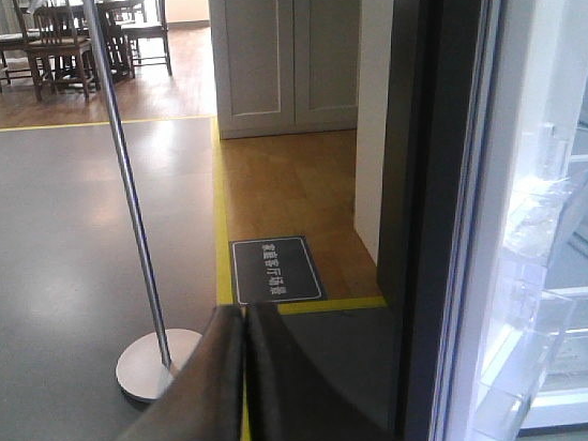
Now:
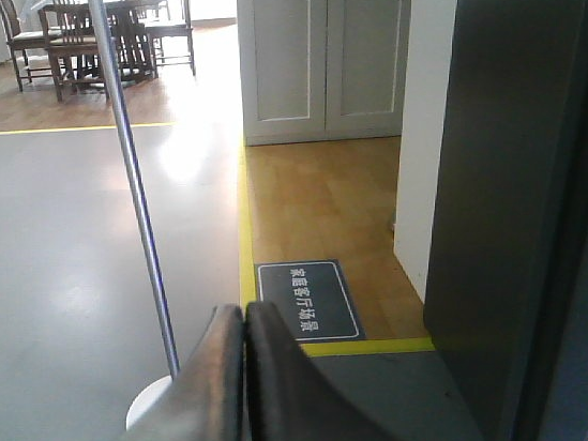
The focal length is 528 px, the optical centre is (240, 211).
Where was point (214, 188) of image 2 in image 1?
[191, 178]
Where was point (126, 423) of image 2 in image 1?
[116, 372]
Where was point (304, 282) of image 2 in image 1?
[274, 254]
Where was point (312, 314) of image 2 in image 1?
[280, 280]
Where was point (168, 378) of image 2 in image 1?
[154, 335]
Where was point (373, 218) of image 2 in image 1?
[337, 200]
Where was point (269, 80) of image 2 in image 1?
[241, 77]
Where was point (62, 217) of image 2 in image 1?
[48, 206]
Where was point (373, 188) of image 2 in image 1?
[338, 174]
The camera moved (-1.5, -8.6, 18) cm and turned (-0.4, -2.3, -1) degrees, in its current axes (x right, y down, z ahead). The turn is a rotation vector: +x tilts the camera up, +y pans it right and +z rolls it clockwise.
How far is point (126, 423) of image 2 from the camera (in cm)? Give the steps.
Match in image 1: (116, 372)
Lens distortion: small
Without the rotation = (116, 372) rotated by (0.4, 2.3, 1) degrees = (136, 365)
Shift in y = 365 - 423 = -58 px
Pixels from centre = 365 - 211 = 154 px
Depth = (focal length · move down - pixels from centre · move ahead) / shift = (528 · (-8.6) - 154 · 18) / (-58) = (-4540.8 - 2772) / (-58) = -7312.8 / (-58) = 126.1 cm
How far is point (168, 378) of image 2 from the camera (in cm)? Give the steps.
Match in image 1: (154, 335)
Lens distortion: small
Without the rotation = (154, 335) rotated by (0.4, 2.3, 1) degrees = (174, 329)
Shift in y = 329 - 378 = -49 px
Pixels from centre = 329 - 211 = 118 px
Depth = (focal length · move down - pixels from centre · move ahead) / shift = (528 · (-8.6) - 118 · 18) / (-49) = (-4540.8 - 2124) / (-49) = -6664.8 / (-49) = 136.0 cm
